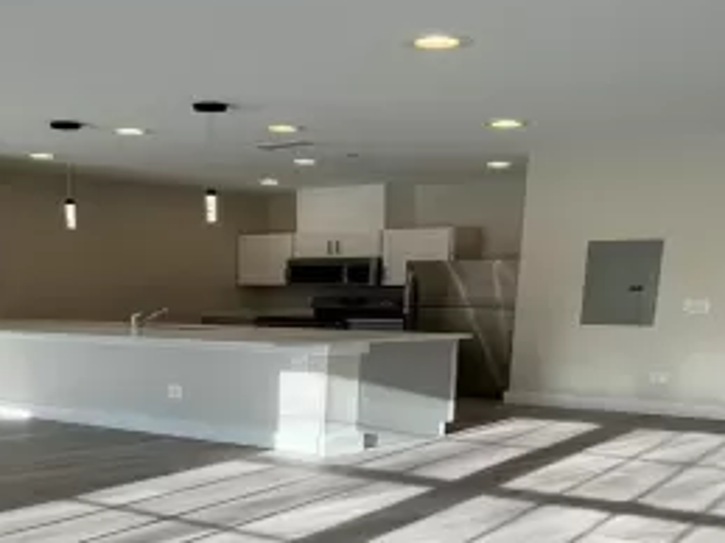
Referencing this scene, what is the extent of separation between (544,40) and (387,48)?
2.46ft

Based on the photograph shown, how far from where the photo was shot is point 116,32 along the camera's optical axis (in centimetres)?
412

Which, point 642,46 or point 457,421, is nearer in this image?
point 642,46

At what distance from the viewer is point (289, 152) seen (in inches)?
318

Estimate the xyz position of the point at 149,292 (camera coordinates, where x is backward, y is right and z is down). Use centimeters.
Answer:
(-1080, -266, 31)

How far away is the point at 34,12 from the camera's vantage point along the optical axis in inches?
151

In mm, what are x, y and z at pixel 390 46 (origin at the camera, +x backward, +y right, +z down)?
(-4285, 137, -1059)

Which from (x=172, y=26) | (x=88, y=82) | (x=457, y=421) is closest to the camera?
(x=172, y=26)

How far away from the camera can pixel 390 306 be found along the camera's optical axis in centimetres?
1005

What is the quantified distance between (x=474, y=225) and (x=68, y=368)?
16.8 feet

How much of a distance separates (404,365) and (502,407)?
2.20 metres

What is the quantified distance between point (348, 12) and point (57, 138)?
447 centimetres

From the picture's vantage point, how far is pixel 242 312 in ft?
38.0

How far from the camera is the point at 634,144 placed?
751cm

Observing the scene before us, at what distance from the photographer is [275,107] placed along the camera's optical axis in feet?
19.4

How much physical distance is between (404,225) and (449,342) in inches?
164

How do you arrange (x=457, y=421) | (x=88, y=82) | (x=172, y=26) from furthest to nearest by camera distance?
(x=457, y=421) → (x=88, y=82) → (x=172, y=26)

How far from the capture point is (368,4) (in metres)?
3.63

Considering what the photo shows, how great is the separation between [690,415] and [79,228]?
687cm

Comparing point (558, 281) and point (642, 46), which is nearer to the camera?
point (642, 46)

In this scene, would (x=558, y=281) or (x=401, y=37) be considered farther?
(x=558, y=281)

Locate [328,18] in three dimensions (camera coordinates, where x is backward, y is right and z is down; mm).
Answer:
(-3839, -142, -1065)

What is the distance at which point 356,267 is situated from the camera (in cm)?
1058
